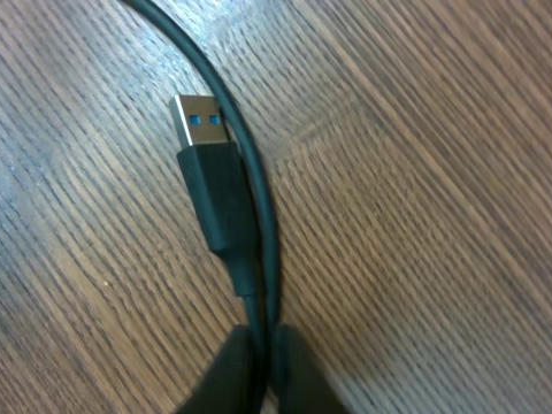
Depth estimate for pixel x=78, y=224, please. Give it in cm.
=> 10.0 cm
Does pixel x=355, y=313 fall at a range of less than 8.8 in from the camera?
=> yes
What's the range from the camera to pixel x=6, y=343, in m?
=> 0.102 m
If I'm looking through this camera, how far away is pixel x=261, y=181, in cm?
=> 9.7 cm
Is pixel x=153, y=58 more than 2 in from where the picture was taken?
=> yes
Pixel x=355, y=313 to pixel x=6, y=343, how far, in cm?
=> 9.8 cm
